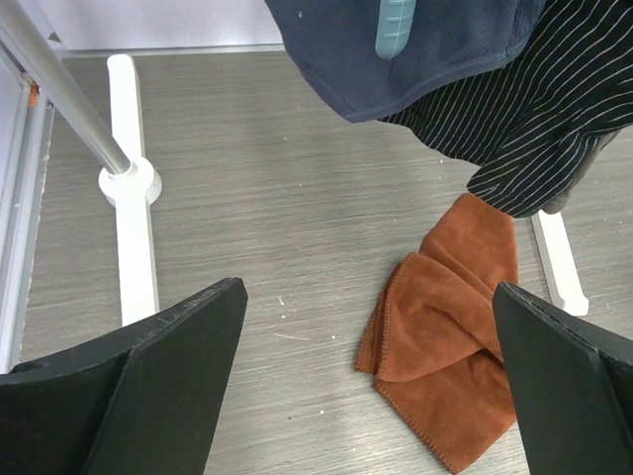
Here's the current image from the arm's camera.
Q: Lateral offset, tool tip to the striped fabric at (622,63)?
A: 0.105 meters right
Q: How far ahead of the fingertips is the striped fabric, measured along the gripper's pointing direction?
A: 0.085 meters
